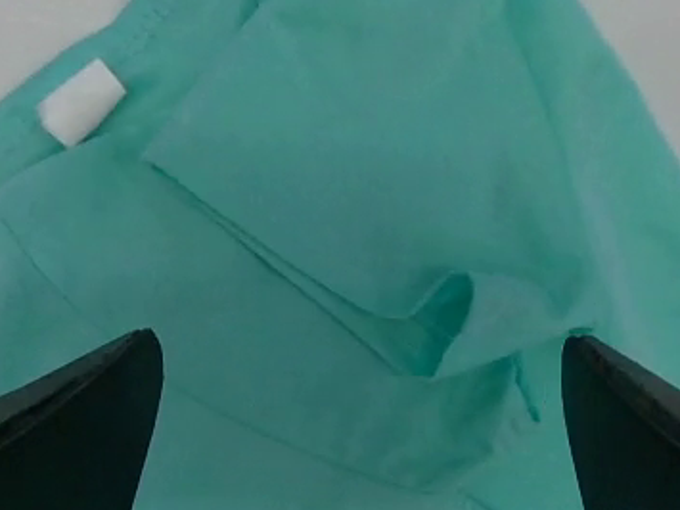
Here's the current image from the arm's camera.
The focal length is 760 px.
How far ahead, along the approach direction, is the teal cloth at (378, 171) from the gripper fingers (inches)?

4.4 in

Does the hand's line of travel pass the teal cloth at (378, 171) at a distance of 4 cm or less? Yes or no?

No

